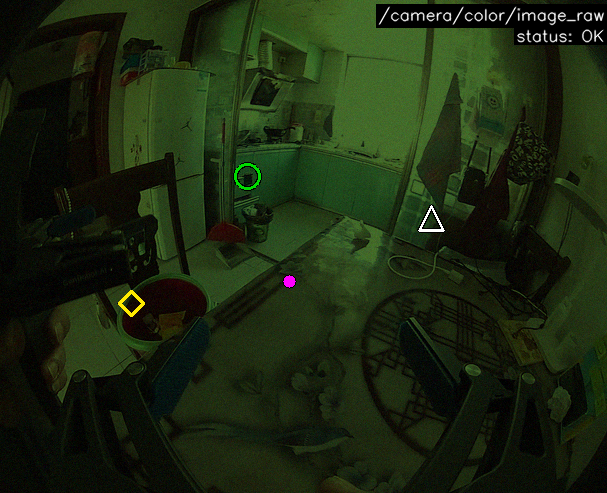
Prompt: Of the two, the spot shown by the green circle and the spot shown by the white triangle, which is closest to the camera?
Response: spot shown by the white triangle

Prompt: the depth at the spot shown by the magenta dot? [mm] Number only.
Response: 488

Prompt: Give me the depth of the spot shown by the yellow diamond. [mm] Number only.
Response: 463

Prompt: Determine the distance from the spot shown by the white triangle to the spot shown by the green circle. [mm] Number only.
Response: 1732

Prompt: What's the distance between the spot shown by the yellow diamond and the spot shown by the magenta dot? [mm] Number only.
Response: 413

